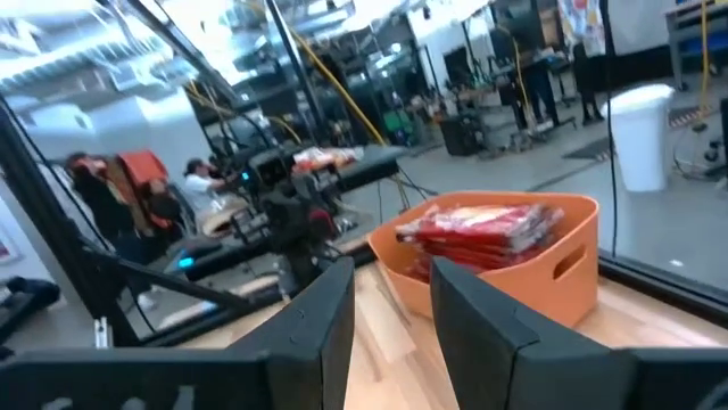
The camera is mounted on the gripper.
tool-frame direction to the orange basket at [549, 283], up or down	down
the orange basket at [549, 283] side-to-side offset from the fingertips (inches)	right 6.7
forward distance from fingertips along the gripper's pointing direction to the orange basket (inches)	8.2
